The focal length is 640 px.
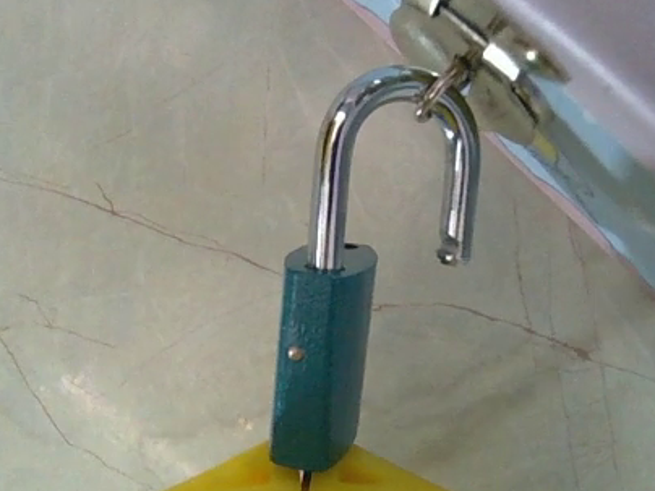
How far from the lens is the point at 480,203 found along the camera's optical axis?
117 millimetres

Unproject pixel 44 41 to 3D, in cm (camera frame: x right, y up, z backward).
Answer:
(-6.4, 4.6, -13.9)

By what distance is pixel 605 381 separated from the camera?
0.111 meters

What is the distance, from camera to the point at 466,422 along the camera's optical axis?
0.116 meters

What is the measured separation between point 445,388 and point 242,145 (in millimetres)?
61

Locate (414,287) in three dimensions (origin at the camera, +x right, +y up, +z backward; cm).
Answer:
(1.6, -0.8, -11.9)

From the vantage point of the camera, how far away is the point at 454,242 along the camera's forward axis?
83 millimetres

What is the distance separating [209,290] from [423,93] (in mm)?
70

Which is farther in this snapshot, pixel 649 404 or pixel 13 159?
pixel 13 159

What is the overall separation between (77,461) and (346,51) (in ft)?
0.336

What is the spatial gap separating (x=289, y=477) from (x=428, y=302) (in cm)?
4.9

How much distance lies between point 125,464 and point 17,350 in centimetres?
3.6

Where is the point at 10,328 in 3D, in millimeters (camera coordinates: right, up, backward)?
(-71, -19, -139)

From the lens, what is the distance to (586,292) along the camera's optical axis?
0.369 feet

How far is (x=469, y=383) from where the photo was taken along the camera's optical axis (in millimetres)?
116

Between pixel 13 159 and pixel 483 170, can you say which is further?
pixel 13 159

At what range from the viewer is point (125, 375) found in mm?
132

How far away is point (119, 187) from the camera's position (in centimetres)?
13.4

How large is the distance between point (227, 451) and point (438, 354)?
4.6cm

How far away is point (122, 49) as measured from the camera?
0.134 metres
